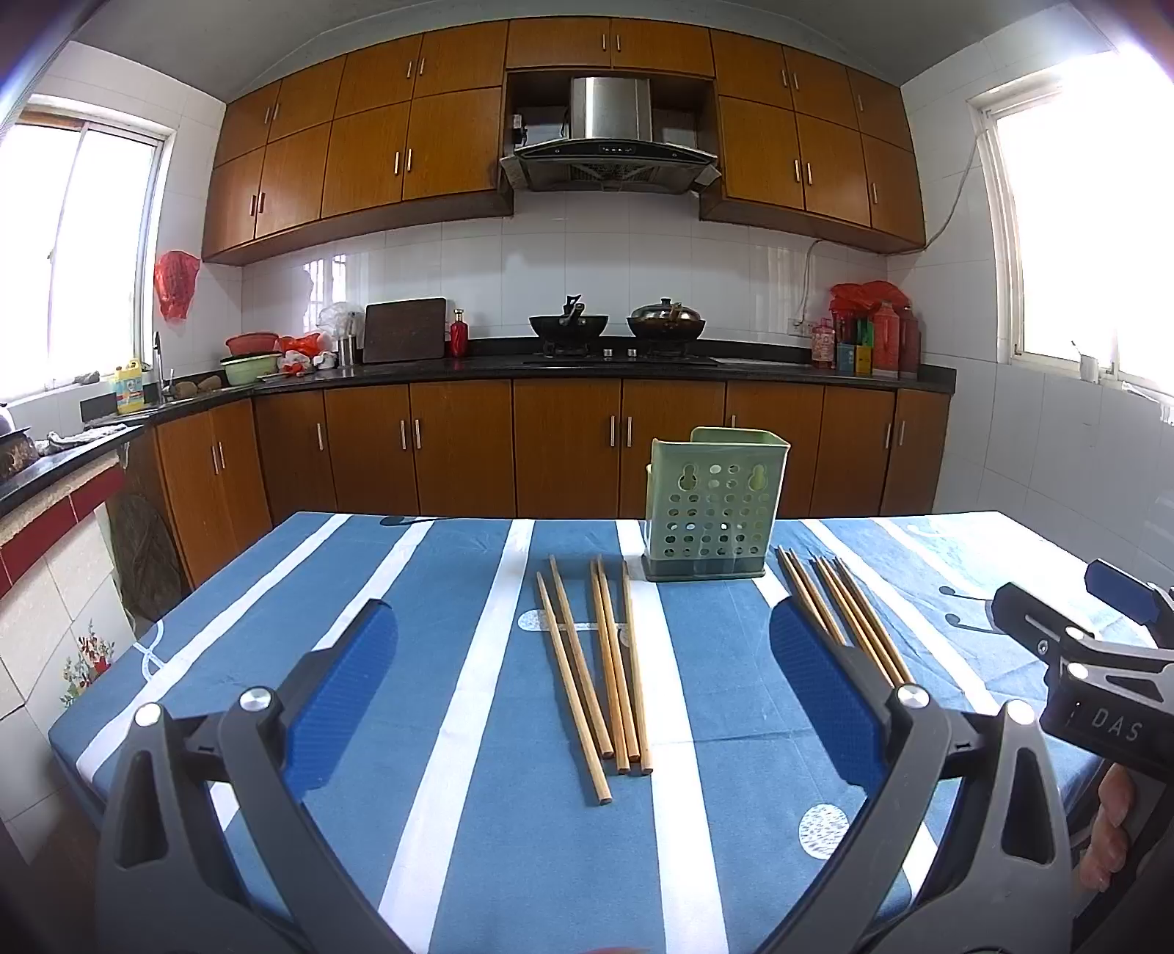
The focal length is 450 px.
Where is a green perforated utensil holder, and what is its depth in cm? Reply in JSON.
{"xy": [710, 505], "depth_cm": 41.6}
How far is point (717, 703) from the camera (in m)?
0.27
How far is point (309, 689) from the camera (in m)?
0.07
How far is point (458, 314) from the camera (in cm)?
194.5
